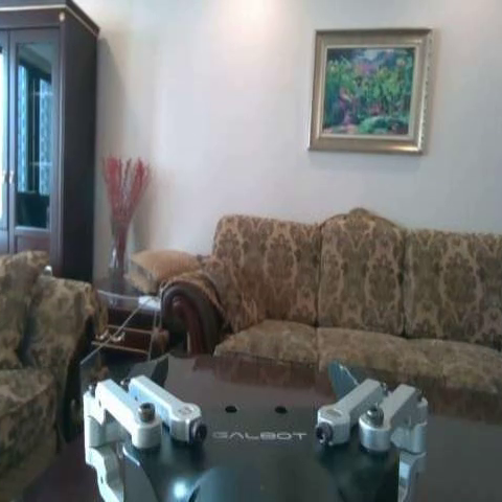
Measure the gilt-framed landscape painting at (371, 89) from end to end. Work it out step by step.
Real size: about 78.6 cm
Opposite edges: (314, 86), (428, 92)
Size in the image = sqrt((428 - 314)^2 + (92 - 86)^2) = 114 px
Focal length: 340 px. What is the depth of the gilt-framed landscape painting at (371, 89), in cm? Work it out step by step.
Depth = focal length * real size / size in the image = 340 * 78.6 / 114 = 234.4 cm
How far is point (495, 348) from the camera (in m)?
2.005
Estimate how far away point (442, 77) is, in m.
2.388
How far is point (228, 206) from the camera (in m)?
2.720
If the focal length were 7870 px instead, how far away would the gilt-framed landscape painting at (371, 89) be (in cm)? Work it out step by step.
Depth = focal length * real size / size in the image = 7870 * 78.6 / 114 = 5426.2 cm
